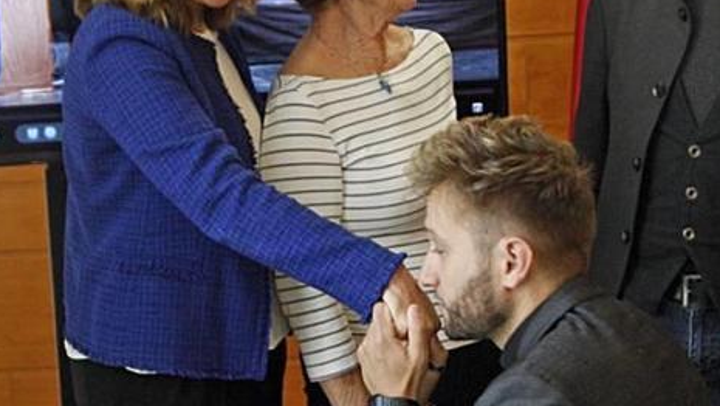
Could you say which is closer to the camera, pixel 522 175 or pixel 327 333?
pixel 522 175

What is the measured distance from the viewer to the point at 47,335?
4505 mm

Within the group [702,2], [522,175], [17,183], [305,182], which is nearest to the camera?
[522,175]

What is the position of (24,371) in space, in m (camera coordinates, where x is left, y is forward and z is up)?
(0.94, 4.54, -0.47)

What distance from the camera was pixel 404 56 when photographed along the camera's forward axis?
2.41 m

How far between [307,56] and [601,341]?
2.39 feet

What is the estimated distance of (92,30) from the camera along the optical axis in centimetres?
213

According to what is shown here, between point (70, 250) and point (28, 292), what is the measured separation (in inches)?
89.2

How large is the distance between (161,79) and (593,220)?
57 centimetres

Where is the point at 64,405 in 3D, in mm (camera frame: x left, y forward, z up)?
(597, 3297, -408)

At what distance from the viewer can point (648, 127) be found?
2.67m

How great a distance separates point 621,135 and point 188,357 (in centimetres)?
93

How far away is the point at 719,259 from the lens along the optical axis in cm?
266

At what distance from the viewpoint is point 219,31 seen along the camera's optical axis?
7.50ft

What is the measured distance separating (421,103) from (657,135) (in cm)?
51

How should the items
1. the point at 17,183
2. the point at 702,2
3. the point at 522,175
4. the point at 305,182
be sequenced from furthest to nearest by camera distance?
the point at 17,183, the point at 702,2, the point at 305,182, the point at 522,175

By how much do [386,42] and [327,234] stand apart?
0.51 metres

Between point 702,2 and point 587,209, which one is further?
point 702,2

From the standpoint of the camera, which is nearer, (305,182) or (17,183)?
(305,182)

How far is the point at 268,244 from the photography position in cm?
199

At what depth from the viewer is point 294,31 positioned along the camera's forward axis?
3.48 m

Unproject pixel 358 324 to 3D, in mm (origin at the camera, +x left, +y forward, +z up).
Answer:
(2, 2301, -170)

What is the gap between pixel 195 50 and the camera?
2177 mm
